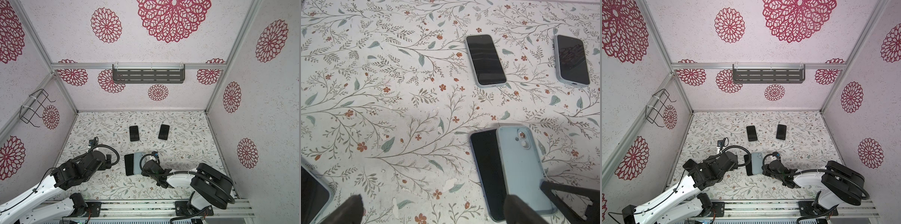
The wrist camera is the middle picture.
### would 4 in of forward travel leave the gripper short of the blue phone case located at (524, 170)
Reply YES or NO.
YES

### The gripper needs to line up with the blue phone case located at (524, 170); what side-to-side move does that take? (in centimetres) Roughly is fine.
17 right

